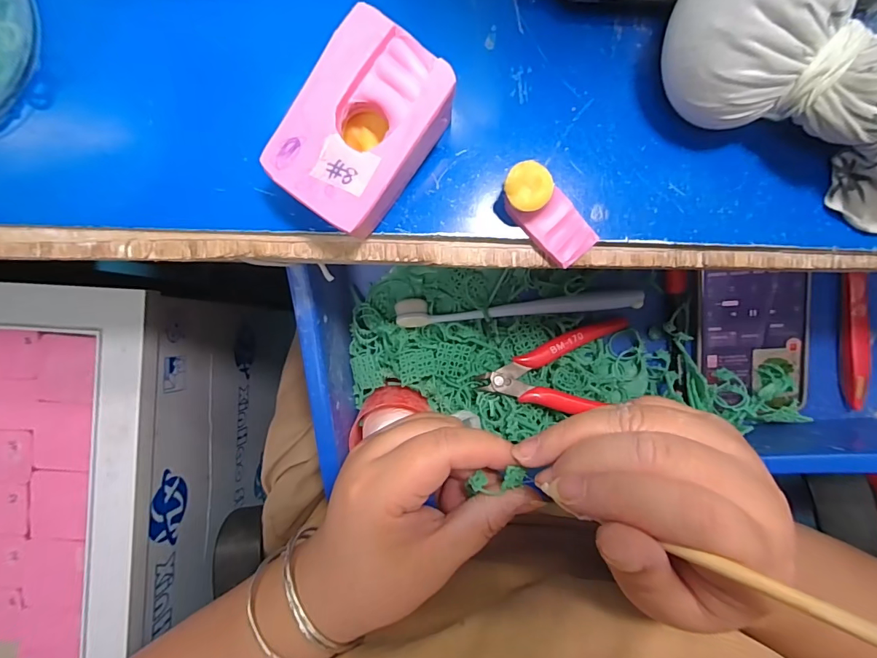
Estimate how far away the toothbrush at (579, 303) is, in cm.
31.7
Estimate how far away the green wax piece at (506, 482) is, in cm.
18.5
